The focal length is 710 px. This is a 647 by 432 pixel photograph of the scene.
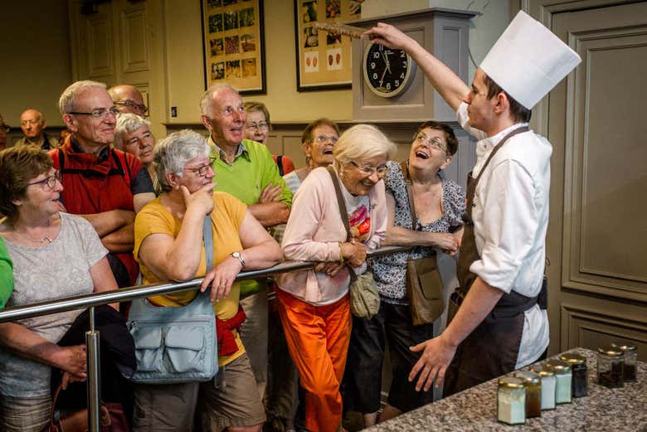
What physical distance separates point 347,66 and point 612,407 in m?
3.74

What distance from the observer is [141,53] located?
719 cm

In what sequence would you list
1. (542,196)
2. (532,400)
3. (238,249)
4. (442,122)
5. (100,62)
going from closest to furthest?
(532,400)
(542,196)
(238,249)
(442,122)
(100,62)

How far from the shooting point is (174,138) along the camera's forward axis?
2.46 meters

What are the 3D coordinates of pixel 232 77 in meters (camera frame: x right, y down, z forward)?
(-0.78, -1.19, 6.11)

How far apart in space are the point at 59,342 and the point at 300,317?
89cm

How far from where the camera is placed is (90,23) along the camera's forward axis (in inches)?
313

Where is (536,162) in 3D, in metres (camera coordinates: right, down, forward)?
(0.56, -0.14, 1.86)

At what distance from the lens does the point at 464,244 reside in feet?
6.75

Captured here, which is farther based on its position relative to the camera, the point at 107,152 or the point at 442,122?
the point at 442,122

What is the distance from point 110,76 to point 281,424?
556cm

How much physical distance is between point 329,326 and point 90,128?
4.02 feet

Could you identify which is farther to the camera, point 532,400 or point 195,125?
point 195,125

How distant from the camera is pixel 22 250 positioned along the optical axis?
2.26 m

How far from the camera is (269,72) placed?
5.78m

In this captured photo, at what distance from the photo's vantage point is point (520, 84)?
191 cm

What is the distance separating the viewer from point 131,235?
111 inches

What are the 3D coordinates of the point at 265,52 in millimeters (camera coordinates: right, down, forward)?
(-474, -1324, 5777)

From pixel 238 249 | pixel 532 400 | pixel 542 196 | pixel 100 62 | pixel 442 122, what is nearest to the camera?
pixel 532 400

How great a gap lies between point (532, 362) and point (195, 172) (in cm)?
125

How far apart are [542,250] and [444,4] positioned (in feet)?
6.38

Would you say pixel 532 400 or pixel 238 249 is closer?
pixel 532 400

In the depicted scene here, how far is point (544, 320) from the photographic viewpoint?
2.06 m
